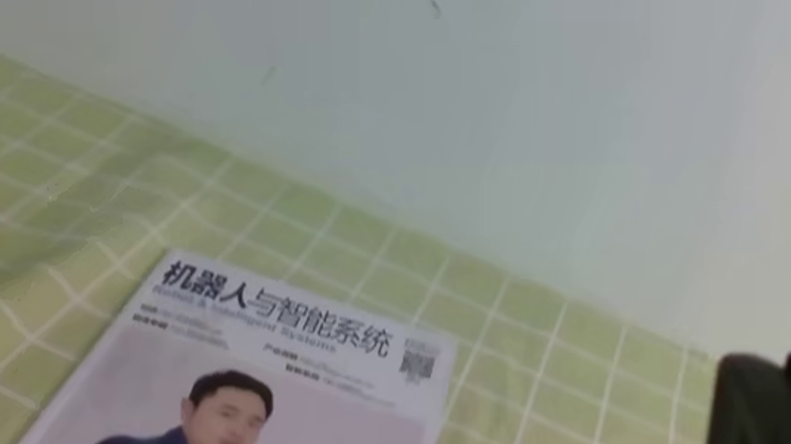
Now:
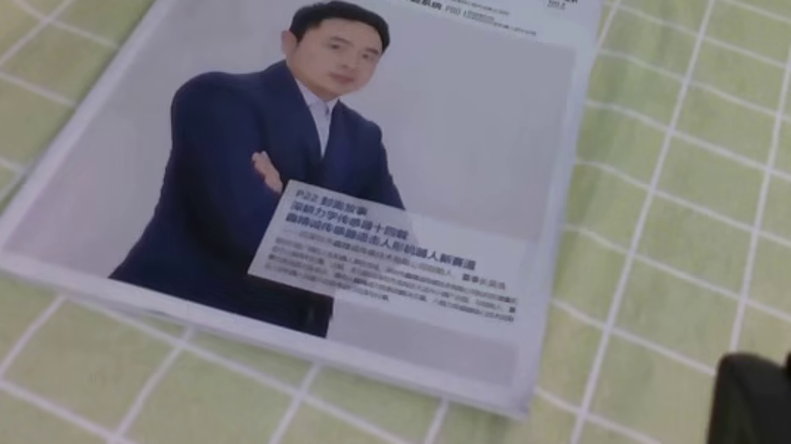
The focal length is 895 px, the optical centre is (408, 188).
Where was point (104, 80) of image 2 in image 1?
[25, 440]
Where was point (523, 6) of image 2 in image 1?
[385, 380]
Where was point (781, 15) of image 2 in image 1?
[591, 396]
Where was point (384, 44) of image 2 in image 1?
[267, 413]
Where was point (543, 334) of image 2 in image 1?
out of view
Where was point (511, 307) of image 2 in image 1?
out of view
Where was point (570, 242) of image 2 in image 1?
out of view
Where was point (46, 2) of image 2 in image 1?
out of view
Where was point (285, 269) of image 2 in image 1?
out of view
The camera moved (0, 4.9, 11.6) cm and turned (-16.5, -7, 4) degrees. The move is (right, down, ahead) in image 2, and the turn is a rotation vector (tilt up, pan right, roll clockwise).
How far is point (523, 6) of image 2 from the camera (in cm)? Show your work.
Same point in image 1: (385, 380)
Lens distortion: small
Corrected for the turn = (385, 380) rotated by (16.5, 7, -4) degrees = (499, 117)
Parallax in y = 117 - 6 = 111 px
Pixels from centre = 117 - 188 = -71 px
Depth = (focal length * move down - pixels from centre * move ahead) / parallax = (895 * 4.9 - (-71) * 11.6) / 111 = (4385.5 - (-823.6)) / 111 = 5209.1 / 111 = 46.9 cm
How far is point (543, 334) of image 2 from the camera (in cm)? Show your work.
Same point in image 1: out of view, so can't triangulate
Estimated depth: about 36.0 cm
